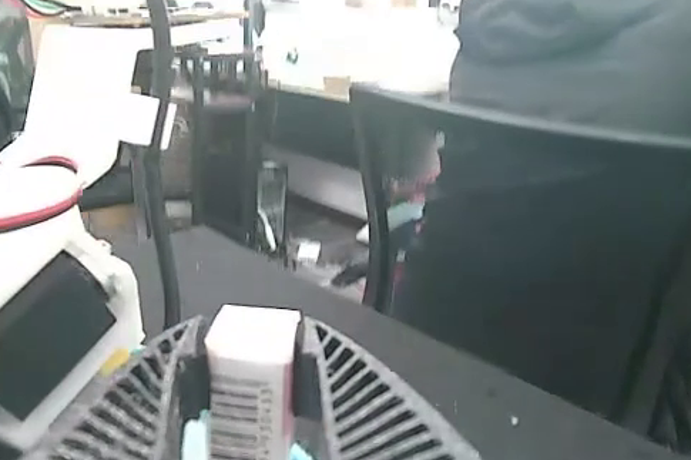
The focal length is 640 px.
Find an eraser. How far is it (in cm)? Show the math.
Pixel: (252, 386)
Opposite edges: (209, 439), (291, 444)
Size in pixels = √((291 − 209)² + (444 − 439)²) = 82 px
Real size ≈ 1.6 cm
Distance from the camera = focal length × real size ÷ size in pixels = 640 × 1.6 ÷ 82 = 12.5 cm
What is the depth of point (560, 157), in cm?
62.2
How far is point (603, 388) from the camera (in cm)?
69.4
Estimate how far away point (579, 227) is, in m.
0.644
